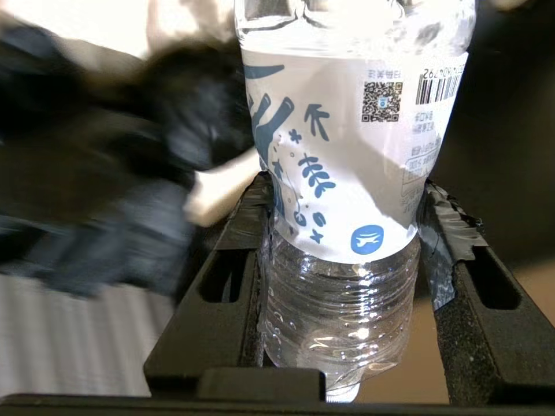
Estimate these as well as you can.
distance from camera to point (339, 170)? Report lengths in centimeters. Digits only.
10.5
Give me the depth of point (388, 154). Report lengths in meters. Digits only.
0.101
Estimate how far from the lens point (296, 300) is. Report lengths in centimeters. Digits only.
13.2
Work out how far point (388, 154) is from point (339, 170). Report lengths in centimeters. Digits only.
1.4
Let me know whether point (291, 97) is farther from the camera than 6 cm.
yep
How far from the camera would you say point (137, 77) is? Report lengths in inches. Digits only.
9.0
